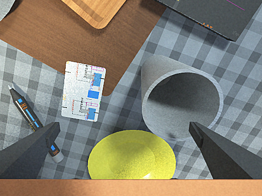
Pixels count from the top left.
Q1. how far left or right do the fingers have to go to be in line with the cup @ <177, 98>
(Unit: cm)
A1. 6.2 centimeters right

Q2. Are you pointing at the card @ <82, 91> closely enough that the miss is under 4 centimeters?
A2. No

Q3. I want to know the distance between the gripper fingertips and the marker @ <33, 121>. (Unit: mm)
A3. 181 millimeters

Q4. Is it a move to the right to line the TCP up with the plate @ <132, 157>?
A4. Yes

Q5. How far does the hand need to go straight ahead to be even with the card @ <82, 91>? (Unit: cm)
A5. 12.1 centimeters

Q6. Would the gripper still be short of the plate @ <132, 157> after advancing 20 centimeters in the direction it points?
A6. No

